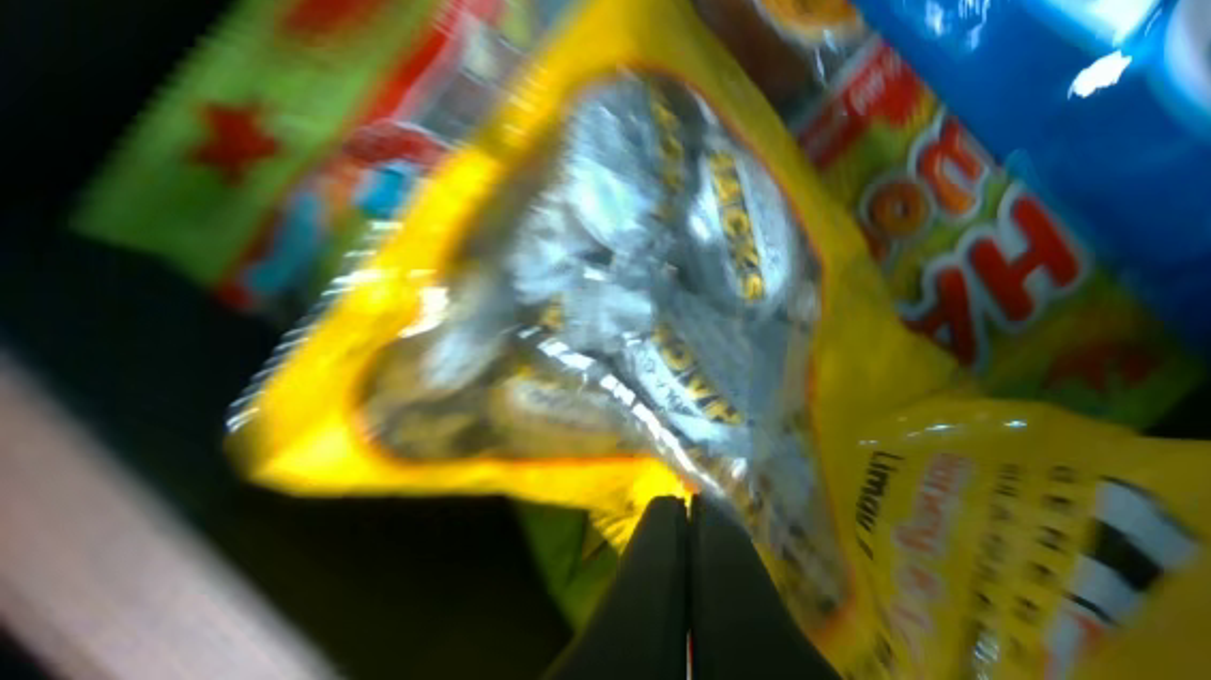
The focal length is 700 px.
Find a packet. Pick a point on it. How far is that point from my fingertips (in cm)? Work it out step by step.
Where the fingertips would meet: pixel (676, 546), depth ≈ 9.5 cm
Packet: pixel (595, 294), depth ≈ 10.5 cm
Forward = object depth − fingertip depth = 10.5 − 9.5 = 1.0 cm
Right of the fingertips ≈ -1.2 cm
Down from the fingertips ≈ -3.5 cm
Total distance = √(forward² + right² + down²) = √(1.0² + (-1.2)² + (-3.5)²) = 3.8 cm
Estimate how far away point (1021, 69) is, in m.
0.11
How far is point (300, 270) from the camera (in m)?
0.14
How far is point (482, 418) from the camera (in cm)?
10.7
